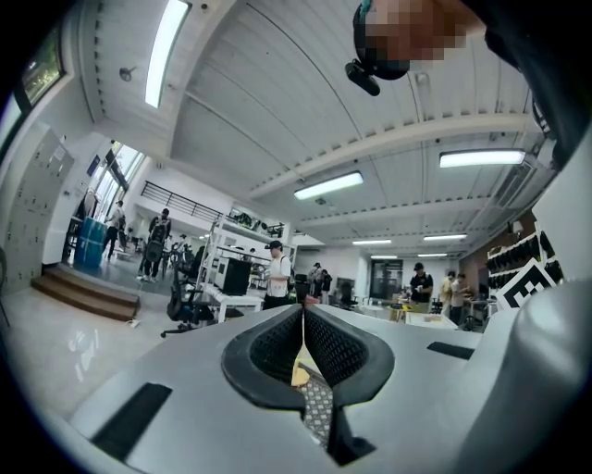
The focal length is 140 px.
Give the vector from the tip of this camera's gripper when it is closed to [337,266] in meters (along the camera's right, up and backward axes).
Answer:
(1.633, -1.226, -5.646)

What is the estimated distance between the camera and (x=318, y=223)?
4189 millimetres

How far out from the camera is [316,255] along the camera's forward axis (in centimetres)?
648.4

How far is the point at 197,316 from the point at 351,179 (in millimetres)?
2675

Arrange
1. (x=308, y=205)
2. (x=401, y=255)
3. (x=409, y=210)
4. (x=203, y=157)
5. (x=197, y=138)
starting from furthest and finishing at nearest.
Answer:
(x=401, y=255)
(x=308, y=205)
(x=409, y=210)
(x=203, y=157)
(x=197, y=138)

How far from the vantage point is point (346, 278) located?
17.654ft

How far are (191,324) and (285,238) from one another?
3.080m

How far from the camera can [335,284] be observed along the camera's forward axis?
5.550 meters

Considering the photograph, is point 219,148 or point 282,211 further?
point 282,211

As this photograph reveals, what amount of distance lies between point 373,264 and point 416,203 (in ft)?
14.585

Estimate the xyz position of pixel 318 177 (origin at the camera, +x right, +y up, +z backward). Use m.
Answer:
(0.369, 1.085, -2.443)

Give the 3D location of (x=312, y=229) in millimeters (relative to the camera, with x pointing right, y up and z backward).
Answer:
(495, 256, -5036)

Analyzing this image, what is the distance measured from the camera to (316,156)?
6.525 ft

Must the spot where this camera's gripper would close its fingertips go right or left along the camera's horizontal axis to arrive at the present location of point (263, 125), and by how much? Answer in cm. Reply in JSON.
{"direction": "left", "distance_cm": 47.9}

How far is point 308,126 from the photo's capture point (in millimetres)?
1505

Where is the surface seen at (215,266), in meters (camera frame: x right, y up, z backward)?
(-1.427, -0.514, -2.156)

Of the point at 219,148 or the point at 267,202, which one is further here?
the point at 267,202

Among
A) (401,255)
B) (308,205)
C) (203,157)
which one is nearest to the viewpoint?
(203,157)

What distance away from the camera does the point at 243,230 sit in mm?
2712

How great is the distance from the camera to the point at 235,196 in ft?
10.125

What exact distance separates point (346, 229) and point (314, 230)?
1.175 metres

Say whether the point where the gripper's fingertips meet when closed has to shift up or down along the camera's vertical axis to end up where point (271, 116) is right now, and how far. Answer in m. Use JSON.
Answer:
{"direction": "up", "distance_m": 1.548}

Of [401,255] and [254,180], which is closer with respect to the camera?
[254,180]

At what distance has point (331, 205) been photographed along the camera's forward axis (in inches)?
115.27

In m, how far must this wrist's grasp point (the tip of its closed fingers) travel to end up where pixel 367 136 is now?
2.091

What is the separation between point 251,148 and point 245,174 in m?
0.755

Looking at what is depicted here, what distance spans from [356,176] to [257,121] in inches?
59.32
